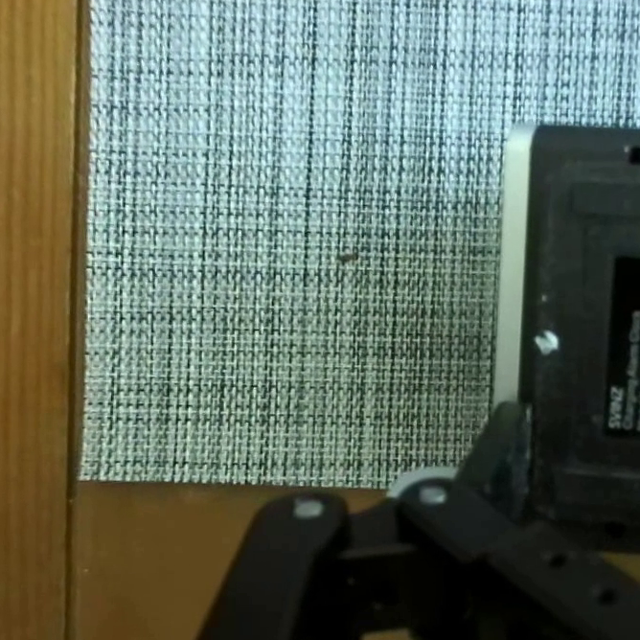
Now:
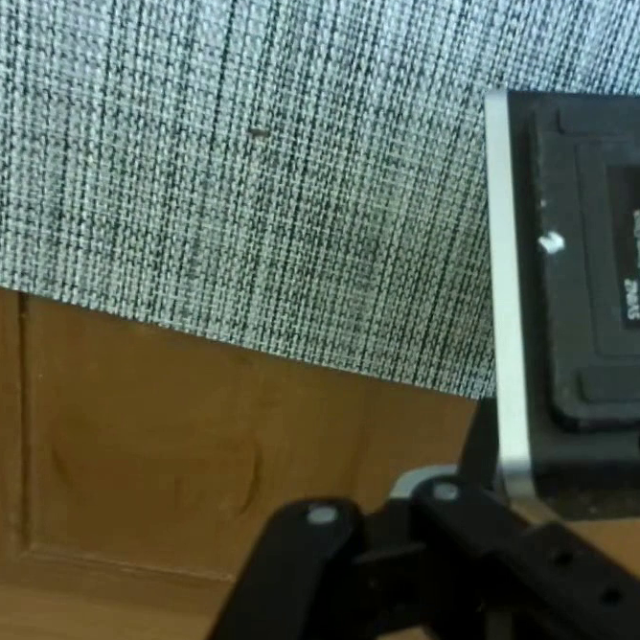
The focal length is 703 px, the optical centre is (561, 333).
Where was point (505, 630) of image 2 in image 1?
on the gripper
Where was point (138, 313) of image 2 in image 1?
[250, 476]
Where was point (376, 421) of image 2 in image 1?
hidden
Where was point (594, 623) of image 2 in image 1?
on the gripper
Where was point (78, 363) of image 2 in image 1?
[194, 555]
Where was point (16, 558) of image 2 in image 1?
out of view
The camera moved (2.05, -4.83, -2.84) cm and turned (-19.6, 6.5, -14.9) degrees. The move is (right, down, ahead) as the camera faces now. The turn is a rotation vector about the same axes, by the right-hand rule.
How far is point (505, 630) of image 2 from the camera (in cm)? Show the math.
Match in image 1: it moves with the camera, so can't triangulate
Depth by eye ≈ 9.8 cm
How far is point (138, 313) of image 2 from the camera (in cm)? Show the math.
Match in image 1: (250, 476)
Lens distortion: small
With the camera's turn undone = (250, 476) rotated by (19.6, -6.5, 14.9) degrees = (149, 134)
Shift in y = 134 − 313 = -179 px
Pixels from centre = 134 − 333 = -199 px
Depth = (focal length × move down − pixels from centre × move ahead) ÷ shift = (703 × (-4.83) − (-199) × (-2.84)) ÷ (-179) = (-3395.49 − 565.16) ÷ (-179) = -3960.65 ÷ (-179) = 22.1 cm
